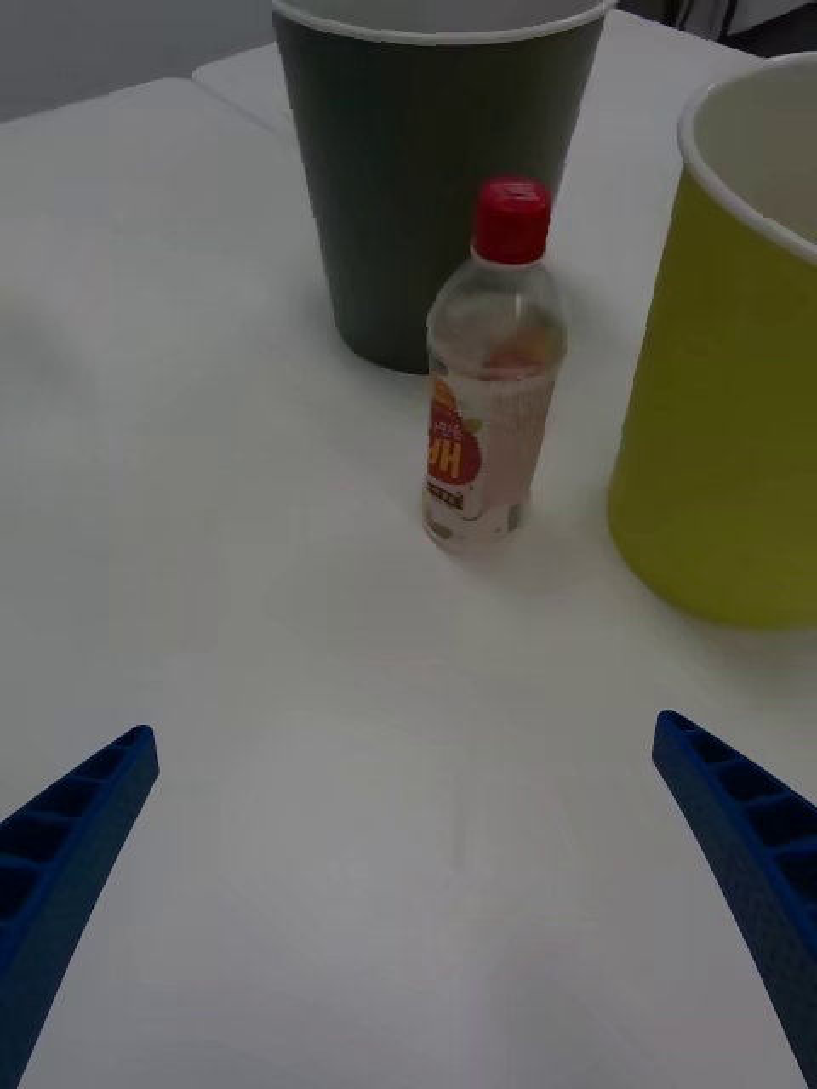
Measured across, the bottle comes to 59 millimeters.
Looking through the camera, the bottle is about 318 millimeters away.
